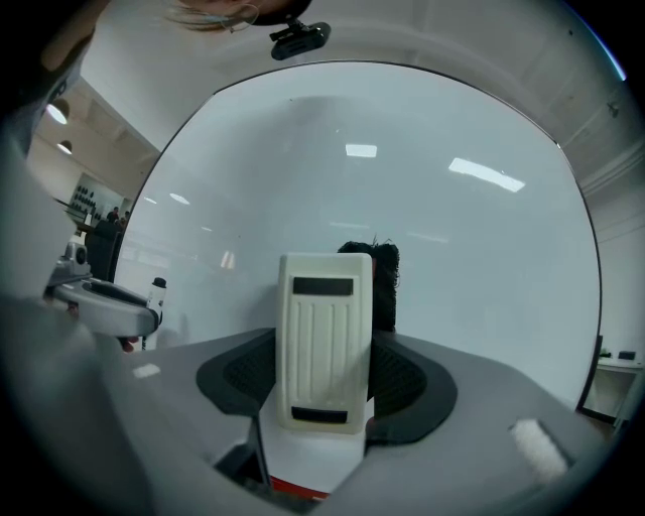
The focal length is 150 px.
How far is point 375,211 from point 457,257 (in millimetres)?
82

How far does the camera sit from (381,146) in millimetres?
141

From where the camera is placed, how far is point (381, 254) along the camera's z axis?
4.16 inches

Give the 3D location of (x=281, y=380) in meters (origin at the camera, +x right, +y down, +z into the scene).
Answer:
(-0.024, 0.070, 0.069)

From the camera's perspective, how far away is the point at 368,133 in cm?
14.8

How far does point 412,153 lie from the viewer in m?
0.134

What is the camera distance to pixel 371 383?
0.068m

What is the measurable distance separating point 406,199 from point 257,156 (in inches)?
7.12

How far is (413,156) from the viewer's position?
133 mm

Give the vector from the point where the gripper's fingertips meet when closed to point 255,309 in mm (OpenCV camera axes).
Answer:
(-53, -5, 16)

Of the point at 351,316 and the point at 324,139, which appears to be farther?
the point at 324,139

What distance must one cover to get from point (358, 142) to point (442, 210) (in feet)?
0.375

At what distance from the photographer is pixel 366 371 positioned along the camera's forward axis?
0.220ft

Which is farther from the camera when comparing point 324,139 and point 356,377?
point 324,139

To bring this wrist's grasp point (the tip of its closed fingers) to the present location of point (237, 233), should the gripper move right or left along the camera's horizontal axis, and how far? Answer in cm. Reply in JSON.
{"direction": "left", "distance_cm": 8.2}

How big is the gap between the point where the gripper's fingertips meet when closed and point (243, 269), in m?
0.084

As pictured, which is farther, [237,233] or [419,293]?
[237,233]

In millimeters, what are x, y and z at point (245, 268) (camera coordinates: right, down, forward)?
(-74, 13, 133)

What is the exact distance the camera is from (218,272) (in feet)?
0.450

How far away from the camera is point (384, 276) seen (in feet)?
0.334

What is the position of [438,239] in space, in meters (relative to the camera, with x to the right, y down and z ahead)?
(0.097, -0.013, 0.112)

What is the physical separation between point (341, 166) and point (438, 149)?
121 mm

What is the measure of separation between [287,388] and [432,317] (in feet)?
0.369

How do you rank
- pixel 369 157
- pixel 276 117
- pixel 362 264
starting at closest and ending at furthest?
pixel 362 264
pixel 369 157
pixel 276 117

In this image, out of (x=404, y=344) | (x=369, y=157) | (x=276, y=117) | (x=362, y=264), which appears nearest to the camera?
(x=404, y=344)

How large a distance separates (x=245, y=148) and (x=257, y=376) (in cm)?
25.2

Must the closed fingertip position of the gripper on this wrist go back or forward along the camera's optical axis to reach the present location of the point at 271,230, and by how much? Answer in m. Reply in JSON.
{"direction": "forward", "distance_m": 0.030}
